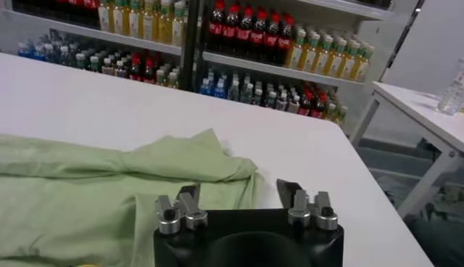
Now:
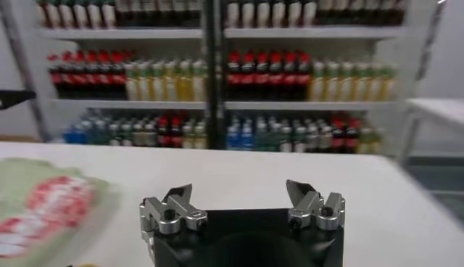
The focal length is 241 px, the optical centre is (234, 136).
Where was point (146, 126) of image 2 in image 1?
[117, 63]
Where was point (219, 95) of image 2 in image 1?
[198, 44]
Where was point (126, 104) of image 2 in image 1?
[96, 34]
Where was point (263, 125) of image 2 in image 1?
[237, 83]
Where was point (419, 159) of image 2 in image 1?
[372, 142]
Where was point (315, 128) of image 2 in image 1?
[285, 95]
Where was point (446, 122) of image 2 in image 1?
[399, 108]
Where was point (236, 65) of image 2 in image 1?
[220, 15]
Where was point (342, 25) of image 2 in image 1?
out of view
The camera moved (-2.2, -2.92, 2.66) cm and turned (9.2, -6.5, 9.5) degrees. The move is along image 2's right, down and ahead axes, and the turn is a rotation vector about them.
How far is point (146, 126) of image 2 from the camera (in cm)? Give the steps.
Match in image 1: (117, 63)
Lens distortion: small
Corrected for the turn = (117, 63) rotated by (-9.2, 6.5, -9.5) degrees = (145, 122)
Shift in y = 122 − 126 = -4 px, too small to triangulate
Estimated depth ≈ 137.2 cm
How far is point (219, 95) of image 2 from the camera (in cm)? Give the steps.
Match in image 1: (198, 44)
Lens distortion: small
Corrected for the turn = (198, 44) rotated by (-9.2, 6.5, -9.5) degrees = (216, 91)
Shift in y = 91 − 95 = -4 px, too small to triangulate
Estimated depth ≈ 117.8 cm
